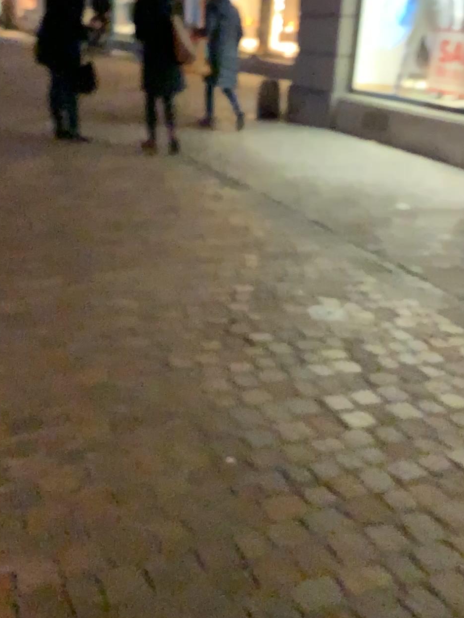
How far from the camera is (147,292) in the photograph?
3.55 m

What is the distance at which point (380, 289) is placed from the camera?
388 centimetres

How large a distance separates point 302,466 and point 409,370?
2.85 ft

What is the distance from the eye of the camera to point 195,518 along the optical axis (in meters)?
2.05

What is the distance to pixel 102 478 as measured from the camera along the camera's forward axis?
2.20 meters

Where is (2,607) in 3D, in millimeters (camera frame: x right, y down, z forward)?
(-488, 635, 1751)

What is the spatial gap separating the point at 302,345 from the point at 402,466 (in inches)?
34.9

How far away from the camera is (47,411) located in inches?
99.4

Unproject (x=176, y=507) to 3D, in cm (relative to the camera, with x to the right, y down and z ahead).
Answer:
(-14, 51, 209)

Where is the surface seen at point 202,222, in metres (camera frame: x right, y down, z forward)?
(-0.17, -0.51, 4.72)

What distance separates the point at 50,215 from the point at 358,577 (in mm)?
3269

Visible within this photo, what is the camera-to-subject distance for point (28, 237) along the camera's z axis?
166 inches

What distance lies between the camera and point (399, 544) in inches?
78.5

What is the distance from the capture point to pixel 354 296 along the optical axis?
3743mm

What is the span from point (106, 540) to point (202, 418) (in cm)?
65

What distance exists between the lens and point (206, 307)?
11.3 feet
